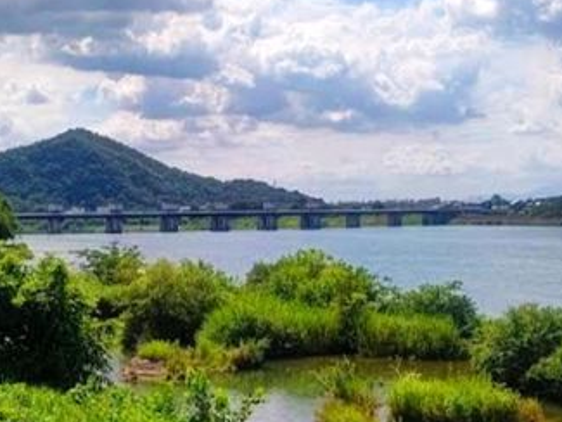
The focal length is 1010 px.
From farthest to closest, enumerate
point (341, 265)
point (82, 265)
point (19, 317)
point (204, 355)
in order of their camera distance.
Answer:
point (82, 265)
point (341, 265)
point (204, 355)
point (19, 317)

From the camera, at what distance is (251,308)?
101 ft

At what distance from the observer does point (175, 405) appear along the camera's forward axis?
48.6 feet

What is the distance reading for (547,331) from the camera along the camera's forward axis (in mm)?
24932

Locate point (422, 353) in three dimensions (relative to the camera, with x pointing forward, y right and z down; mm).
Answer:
(29688, 4069, 4126)

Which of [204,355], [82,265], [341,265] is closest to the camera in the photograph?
[204,355]

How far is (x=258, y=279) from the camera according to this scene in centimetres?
3917

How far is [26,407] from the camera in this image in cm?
1247

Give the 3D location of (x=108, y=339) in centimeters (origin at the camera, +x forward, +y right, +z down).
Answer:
(2238, -386, 288)

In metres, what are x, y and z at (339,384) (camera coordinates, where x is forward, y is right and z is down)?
(22.51, 1.29, 3.84)

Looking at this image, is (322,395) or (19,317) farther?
(322,395)

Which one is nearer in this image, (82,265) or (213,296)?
(213,296)

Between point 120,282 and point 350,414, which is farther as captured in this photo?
point 120,282

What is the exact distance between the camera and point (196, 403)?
8.02 metres

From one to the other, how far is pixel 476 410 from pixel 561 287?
118 ft

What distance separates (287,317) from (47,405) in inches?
708

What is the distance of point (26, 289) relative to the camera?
17176 mm

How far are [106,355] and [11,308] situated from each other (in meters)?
2.46

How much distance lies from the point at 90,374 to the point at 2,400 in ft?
17.5

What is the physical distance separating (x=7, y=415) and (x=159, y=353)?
1755 centimetres

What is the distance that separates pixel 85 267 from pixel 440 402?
1072 inches

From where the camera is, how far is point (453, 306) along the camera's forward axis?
32008 mm

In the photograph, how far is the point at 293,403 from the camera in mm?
22627
